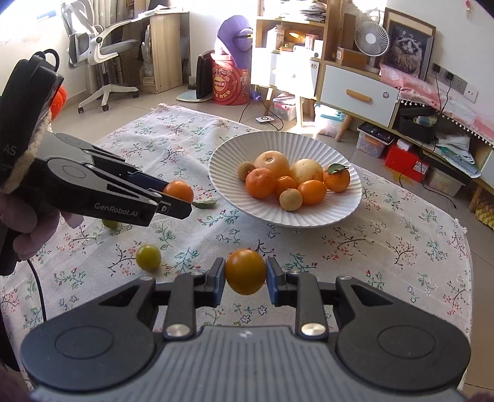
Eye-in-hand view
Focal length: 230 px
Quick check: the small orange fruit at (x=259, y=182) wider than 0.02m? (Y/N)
Y

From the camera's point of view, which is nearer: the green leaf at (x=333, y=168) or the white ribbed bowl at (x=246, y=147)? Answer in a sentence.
From the camera's viewpoint, the closer of the green leaf at (x=333, y=168) and the white ribbed bowl at (x=246, y=147) is the green leaf.

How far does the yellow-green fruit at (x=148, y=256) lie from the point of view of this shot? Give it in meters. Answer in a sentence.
The distance between the lens and the yellow-green fruit at (x=148, y=256) is 0.225m.

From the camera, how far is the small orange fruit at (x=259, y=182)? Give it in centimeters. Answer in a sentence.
The small orange fruit at (x=259, y=182) has a depth from the camera of 27.0cm.

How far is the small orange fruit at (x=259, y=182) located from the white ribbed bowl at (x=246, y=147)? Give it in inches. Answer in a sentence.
The vector from the small orange fruit at (x=259, y=182) to the white ribbed bowl at (x=246, y=147) has a length of 4.1in.

